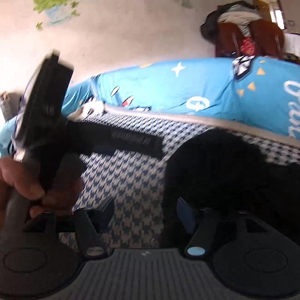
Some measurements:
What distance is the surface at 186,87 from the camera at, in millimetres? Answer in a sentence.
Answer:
The range from the camera to the surface at 186,87 is 478 mm.
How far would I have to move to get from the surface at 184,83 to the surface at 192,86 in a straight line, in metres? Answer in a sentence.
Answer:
The straight-line distance between the surface at 184,83 and the surface at 192,86 is 0.030 m.
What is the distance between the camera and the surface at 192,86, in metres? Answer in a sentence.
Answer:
Measured from the camera, the surface at 192,86 is 0.461 m away.
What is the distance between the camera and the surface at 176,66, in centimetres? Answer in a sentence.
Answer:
Looking through the camera, the surface at 176,66 is about 48.9 cm away.
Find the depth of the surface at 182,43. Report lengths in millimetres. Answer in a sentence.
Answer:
The surface at 182,43 has a depth from the camera of 1366 mm.
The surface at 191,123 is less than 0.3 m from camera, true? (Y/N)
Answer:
N
